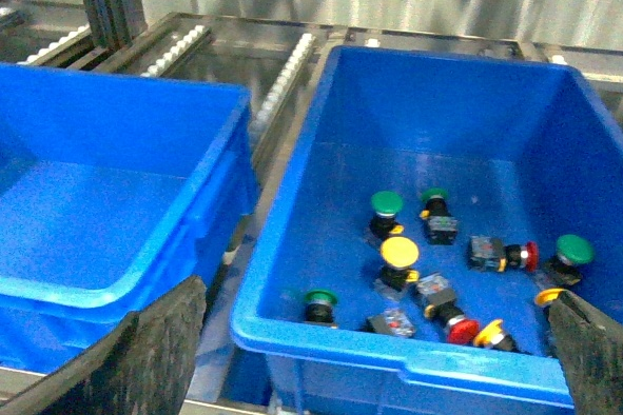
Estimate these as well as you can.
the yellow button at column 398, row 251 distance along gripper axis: 309 mm
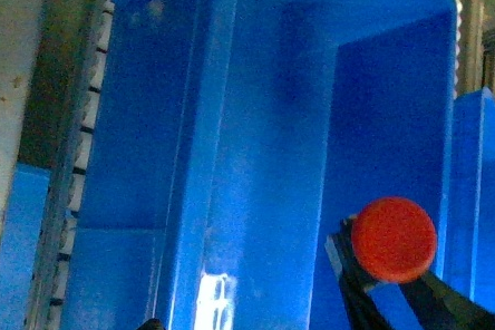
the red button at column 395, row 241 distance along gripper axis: 90 mm
